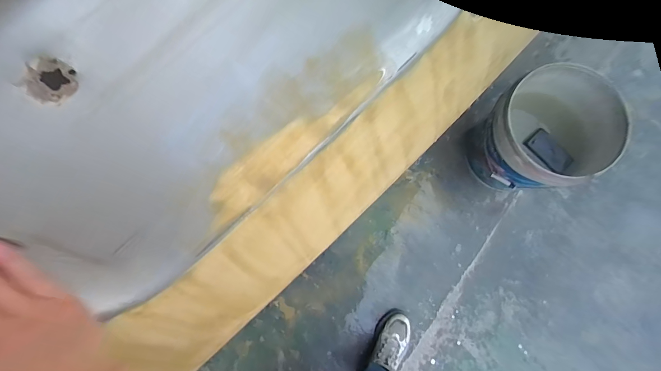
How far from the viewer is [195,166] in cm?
32.4

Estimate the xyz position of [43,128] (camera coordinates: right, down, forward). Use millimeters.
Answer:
(-197, -39, 240)

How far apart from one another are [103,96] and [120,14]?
57 mm

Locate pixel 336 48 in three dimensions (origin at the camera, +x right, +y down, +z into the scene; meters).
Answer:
(0.005, -0.132, 0.336)

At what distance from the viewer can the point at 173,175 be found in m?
0.317

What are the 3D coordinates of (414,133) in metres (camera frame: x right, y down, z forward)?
(0.121, -0.075, 0.504)

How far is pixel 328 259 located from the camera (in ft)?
3.907

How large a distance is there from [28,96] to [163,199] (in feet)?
0.412

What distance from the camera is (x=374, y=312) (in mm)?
1185

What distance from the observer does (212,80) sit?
0.960ft

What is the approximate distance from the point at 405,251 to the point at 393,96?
89.1cm

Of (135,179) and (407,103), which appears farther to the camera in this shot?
(407,103)

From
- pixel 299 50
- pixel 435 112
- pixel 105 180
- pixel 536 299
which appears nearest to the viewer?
pixel 105 180

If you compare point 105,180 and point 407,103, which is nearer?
point 105,180

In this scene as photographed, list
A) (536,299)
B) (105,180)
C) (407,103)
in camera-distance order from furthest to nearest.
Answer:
1. (536,299)
2. (407,103)
3. (105,180)

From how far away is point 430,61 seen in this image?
0.415 m

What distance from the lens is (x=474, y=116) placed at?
49.70 inches

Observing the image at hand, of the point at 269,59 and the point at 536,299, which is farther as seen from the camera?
the point at 536,299

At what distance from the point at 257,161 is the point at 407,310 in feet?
3.258

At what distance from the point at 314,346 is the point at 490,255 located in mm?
676

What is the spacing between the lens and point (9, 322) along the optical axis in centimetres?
24.7

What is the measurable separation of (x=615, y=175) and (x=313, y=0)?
1.353m

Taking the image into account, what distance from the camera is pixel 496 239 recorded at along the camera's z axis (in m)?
1.229
